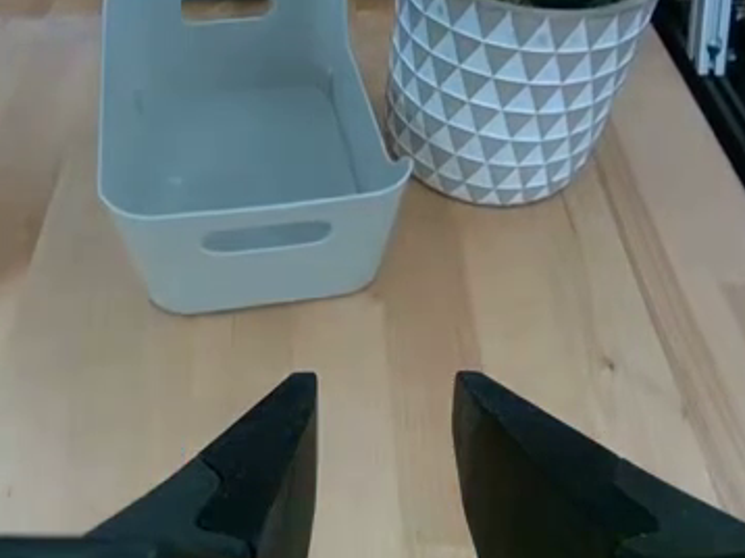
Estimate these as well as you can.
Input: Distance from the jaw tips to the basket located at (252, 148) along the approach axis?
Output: About 32.5 cm
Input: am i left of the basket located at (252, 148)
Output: No
